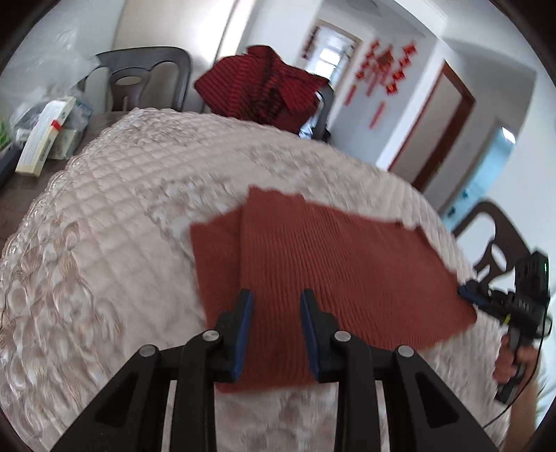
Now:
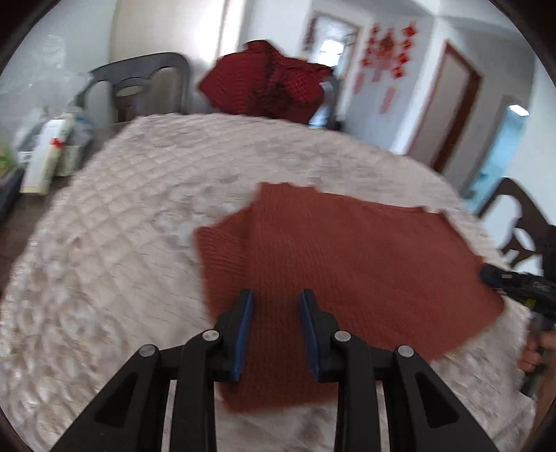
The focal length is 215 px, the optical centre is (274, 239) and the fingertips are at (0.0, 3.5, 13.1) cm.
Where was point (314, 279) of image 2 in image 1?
[302, 281]
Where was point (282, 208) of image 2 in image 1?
[272, 213]
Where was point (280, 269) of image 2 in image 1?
[271, 270]
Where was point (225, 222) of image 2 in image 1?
[217, 221]
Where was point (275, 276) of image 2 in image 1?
[266, 276]
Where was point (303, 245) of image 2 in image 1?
[291, 249]
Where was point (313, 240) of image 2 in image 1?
[297, 244]
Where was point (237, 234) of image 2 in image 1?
[229, 234]
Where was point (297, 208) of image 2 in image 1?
[286, 214]
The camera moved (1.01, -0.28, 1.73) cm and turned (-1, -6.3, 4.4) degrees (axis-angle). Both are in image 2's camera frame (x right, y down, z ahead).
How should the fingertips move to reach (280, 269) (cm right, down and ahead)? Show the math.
In image 1: (271, 270)
Lens distortion: too large to triangulate
Depth by eye: about 14.2 cm
Right of the camera = (x - centre x) * depth / focal length = (280 - 274) * 14.2 / 215 = 0.4 cm
Down from the camera = (y - centre y) * depth / focal length = (269 - 239) * 14.2 / 215 = 2.0 cm
Offset = (right, down, depth) - fingertips = (0.4, 2.0, 14.2) - (0.0, 3.5, 13.1) = (0.4, -1.5, 1.1) cm
Between the fingers? maybe
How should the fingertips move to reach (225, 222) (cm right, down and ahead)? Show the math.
In image 1: (217, 221)
Lens distortion: small
Corrected for the turn = (217, 221) rotated by (1, 6.3, -4.4) degrees = (240, 221)
Parallax in x = 240 - 225 = 15 px
Pixels from centre = 240 - 274 = -34 px
Depth = (focal length * move right - pixels from centre * move ahead) / parallax = (215 * 1.01 - (-34) * 1.73) / 15 = (217.15 - (-58.82)) / 15 = 275.97 / 15 = 18.4 cm
Right of the camera = (x - centre x) * depth / focal length = (225 - 274) * 18.4 / 215 = -4.2 cm
Down from the camera = (y - centre y) * depth / focal length = (222 - 239) * 18.4 / 215 = -1.5 cm
Offset = (right, down, depth) - fingertips = (-4.2, -1.5, 18.4) - (0.0, 3.5, 13.1) = (-4.2, -5.0, 5.3) cm
Between the fingers? no
